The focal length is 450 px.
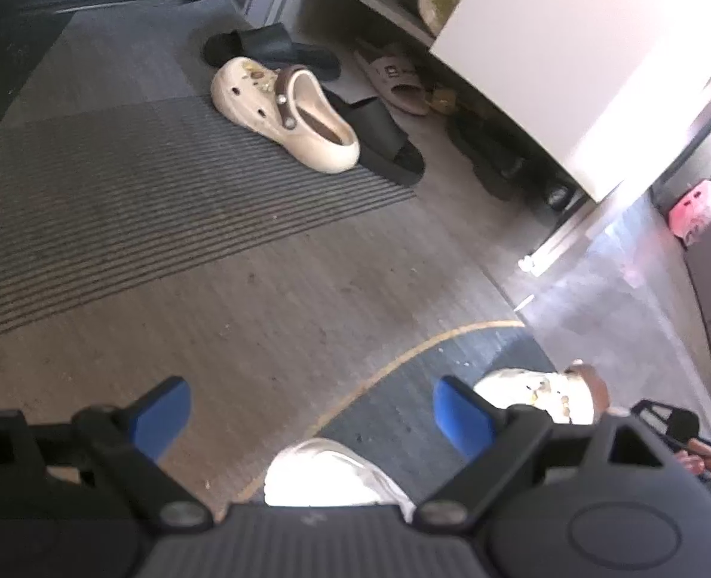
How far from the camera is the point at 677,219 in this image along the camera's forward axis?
147.8cm

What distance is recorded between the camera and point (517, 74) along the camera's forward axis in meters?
0.63

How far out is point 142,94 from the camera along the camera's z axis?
57.7 centimetres

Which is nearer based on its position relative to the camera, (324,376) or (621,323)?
(324,376)

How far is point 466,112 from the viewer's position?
2.988ft

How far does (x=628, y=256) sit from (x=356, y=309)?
91.8cm

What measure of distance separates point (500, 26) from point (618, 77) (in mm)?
204

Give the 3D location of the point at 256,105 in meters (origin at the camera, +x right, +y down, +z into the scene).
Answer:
(-0.139, -0.263, 0.595)

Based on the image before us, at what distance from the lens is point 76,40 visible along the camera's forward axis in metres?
0.59

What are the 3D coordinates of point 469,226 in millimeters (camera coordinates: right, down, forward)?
(192, -104, 733)

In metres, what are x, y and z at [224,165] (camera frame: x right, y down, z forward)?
(-0.172, -0.163, 0.561)

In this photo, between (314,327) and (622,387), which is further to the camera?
(622,387)

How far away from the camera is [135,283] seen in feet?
1.35

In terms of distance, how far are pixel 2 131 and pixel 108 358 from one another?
1.197ft

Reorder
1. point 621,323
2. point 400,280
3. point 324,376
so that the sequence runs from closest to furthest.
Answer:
point 324,376, point 400,280, point 621,323

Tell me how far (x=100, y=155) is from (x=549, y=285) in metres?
0.74

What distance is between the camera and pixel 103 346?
36.1 centimetres

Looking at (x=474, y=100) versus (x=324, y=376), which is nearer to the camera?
(x=324, y=376)

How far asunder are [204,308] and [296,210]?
0.649 feet

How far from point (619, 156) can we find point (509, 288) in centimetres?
27.6

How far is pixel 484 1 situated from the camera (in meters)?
0.59

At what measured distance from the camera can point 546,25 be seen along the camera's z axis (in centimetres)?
55.6

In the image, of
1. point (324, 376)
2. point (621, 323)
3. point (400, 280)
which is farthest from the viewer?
point (621, 323)
